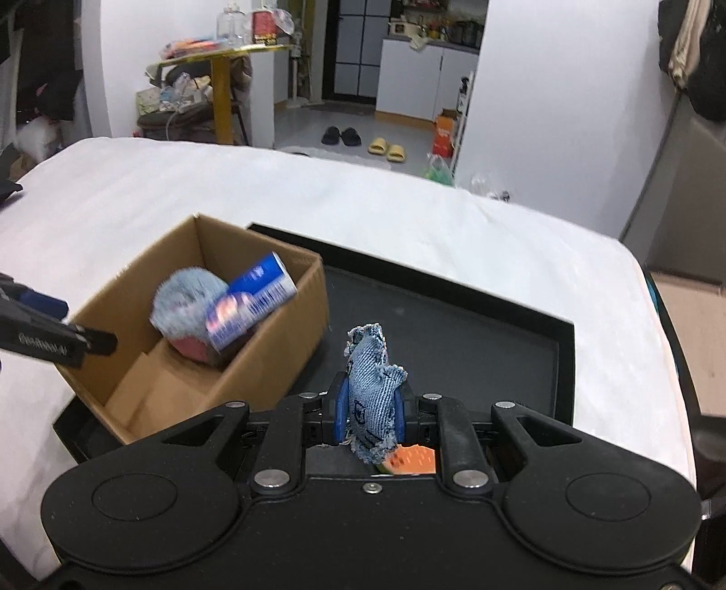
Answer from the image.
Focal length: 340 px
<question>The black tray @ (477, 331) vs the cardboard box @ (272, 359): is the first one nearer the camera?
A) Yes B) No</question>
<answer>B</answer>
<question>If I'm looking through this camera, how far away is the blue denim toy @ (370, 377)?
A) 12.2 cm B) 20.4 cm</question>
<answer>A</answer>
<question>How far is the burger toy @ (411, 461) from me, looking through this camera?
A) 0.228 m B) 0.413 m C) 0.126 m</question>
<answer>A</answer>
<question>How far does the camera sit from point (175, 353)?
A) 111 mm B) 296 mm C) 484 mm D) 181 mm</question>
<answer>B</answer>
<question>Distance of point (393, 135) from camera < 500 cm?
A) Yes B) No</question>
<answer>A</answer>
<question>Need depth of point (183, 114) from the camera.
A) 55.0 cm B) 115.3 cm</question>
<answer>B</answer>
